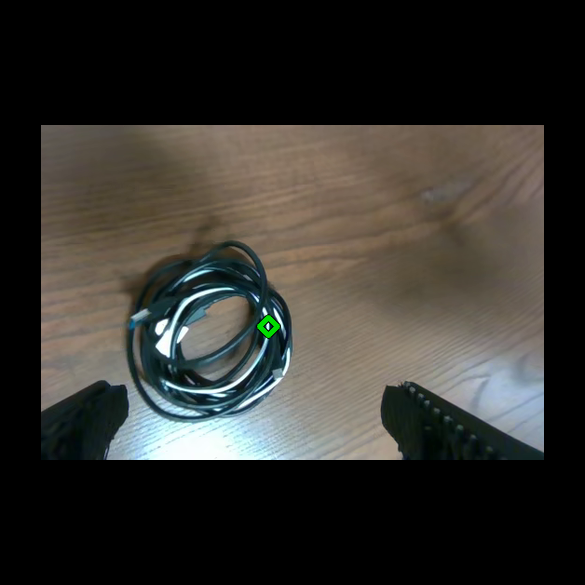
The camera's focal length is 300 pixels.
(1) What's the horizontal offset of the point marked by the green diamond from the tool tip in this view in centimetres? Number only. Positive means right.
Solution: +1
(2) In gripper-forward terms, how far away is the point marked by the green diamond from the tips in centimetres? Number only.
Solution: 13
